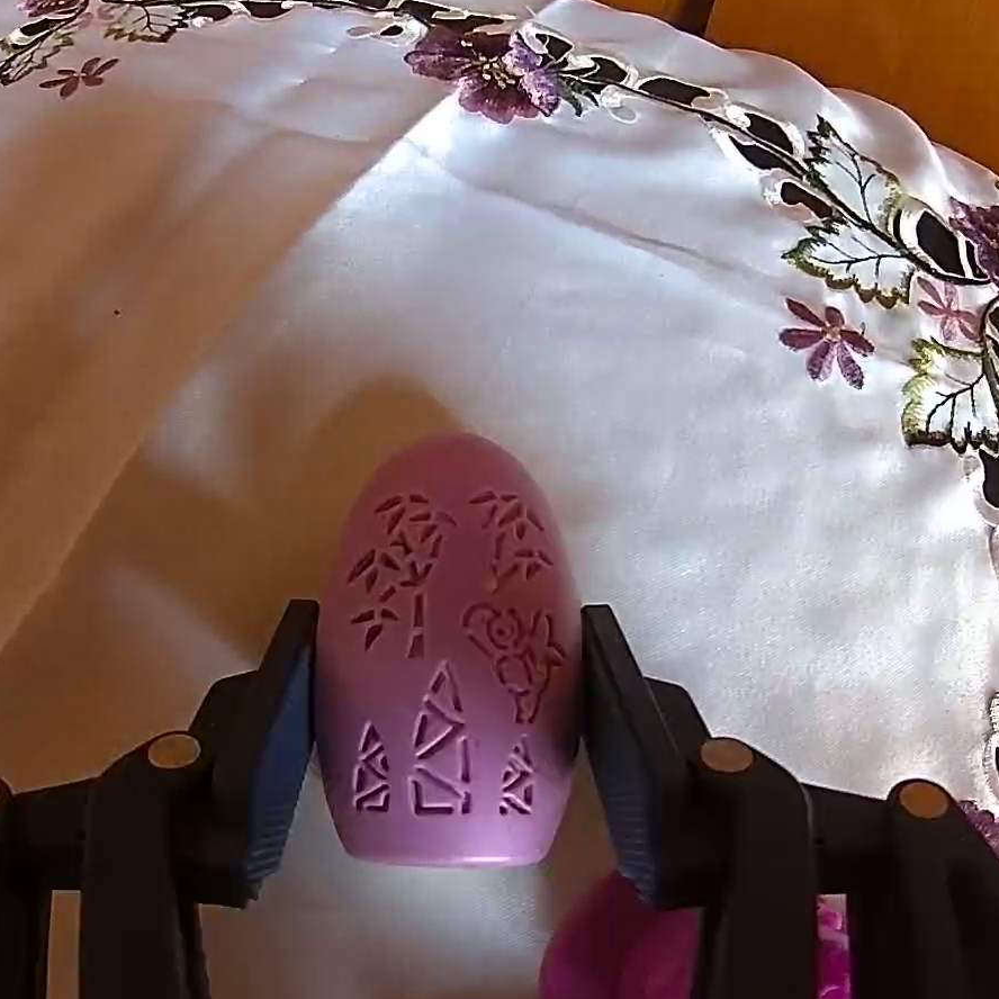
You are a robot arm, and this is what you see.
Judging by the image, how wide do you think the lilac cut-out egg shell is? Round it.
0.04 m
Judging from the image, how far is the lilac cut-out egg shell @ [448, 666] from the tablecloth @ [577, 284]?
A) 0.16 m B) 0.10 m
B
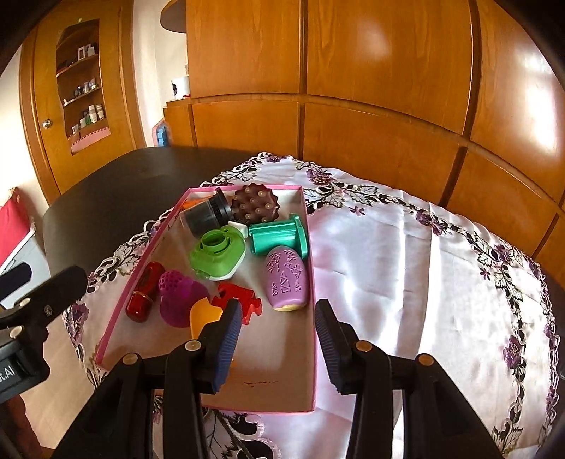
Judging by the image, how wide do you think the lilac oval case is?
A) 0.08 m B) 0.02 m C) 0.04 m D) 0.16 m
C
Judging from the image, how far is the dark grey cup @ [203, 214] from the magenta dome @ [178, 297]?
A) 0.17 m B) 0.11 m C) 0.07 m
B
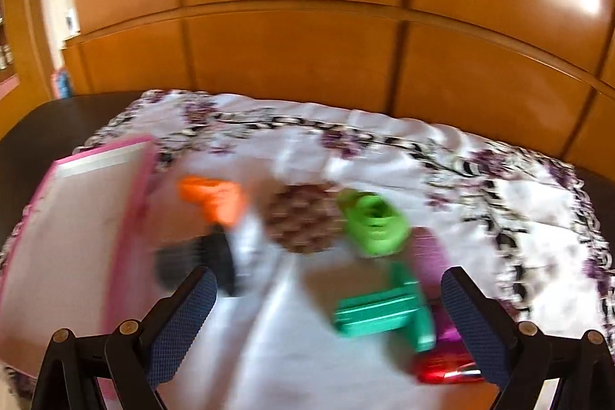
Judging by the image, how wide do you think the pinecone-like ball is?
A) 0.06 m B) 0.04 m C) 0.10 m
A
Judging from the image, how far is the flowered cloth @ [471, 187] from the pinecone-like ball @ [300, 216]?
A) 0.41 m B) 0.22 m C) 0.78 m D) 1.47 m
B
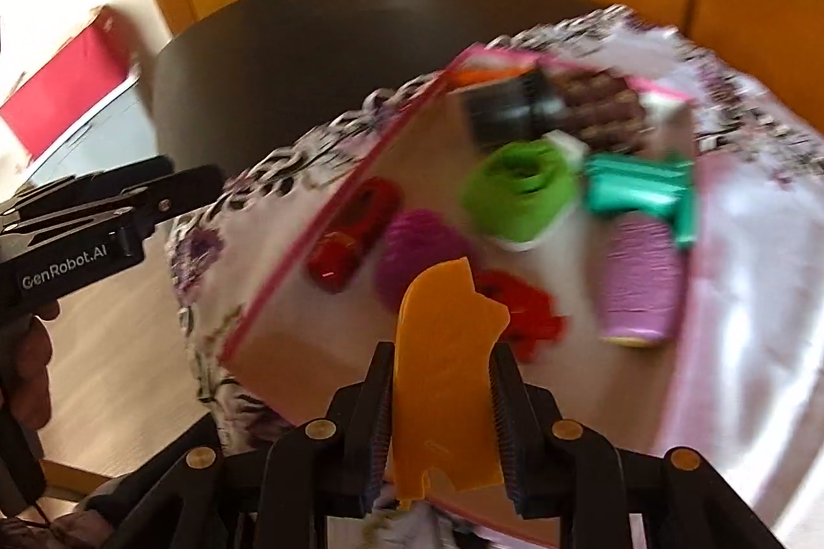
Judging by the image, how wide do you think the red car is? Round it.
0.03 m
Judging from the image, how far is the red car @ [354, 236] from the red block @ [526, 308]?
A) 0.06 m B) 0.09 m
B
